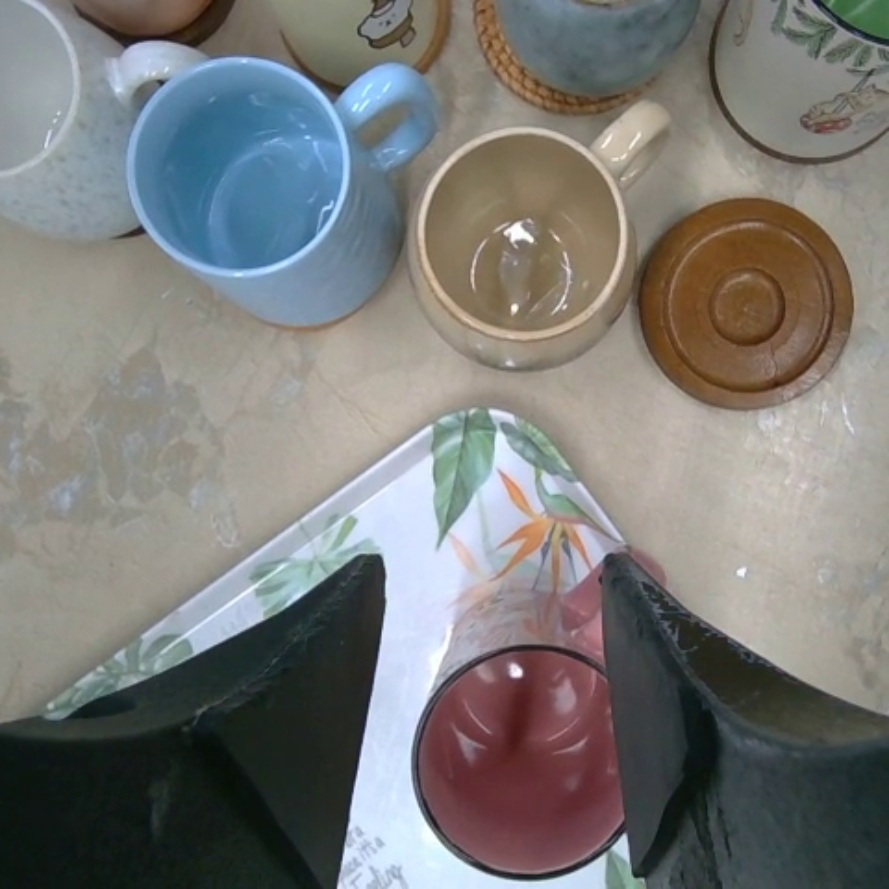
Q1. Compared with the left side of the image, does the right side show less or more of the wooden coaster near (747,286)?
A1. More

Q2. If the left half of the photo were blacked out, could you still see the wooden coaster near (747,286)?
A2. Yes

